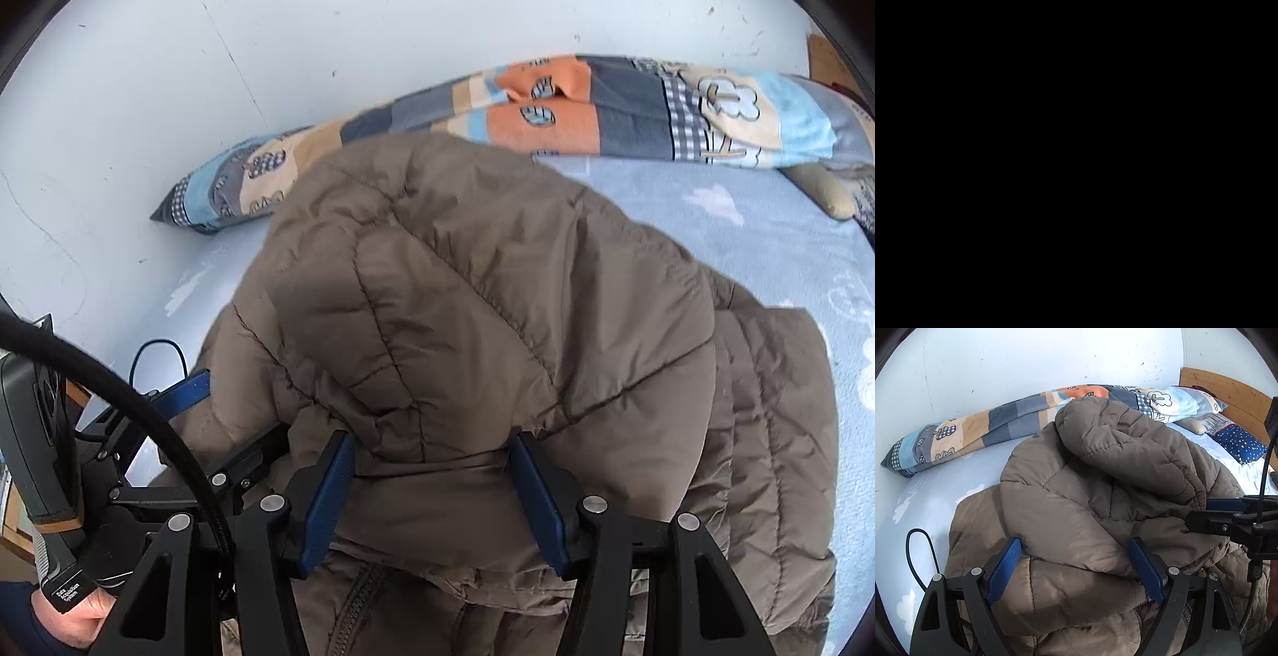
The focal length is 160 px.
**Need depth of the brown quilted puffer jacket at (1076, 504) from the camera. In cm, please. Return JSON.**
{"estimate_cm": 12.3}

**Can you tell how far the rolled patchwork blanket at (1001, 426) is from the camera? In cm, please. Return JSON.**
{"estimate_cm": 46.2}

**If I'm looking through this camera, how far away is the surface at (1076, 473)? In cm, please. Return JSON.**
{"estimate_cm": 14.1}

